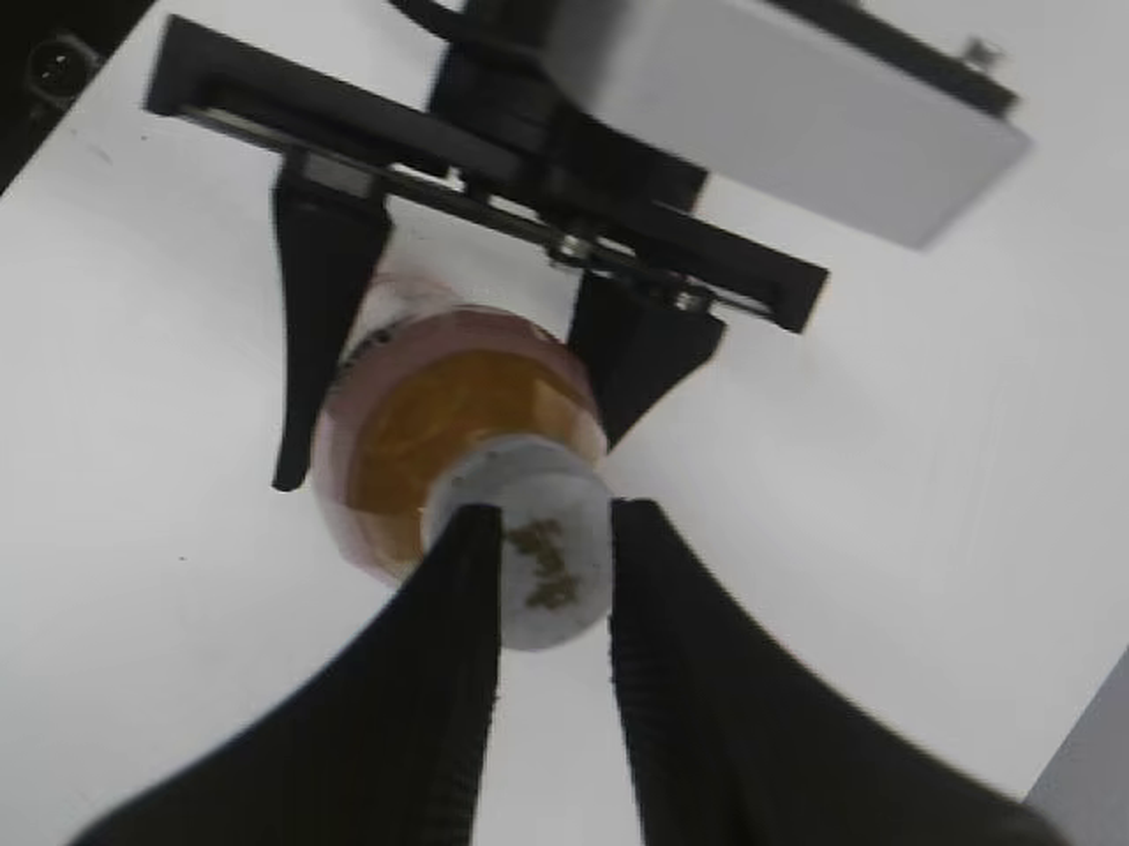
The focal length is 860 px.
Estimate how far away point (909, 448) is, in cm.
41.1
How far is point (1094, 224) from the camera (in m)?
0.425
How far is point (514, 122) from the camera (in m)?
0.156
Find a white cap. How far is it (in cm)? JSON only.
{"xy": [554, 501], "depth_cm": 12.0}
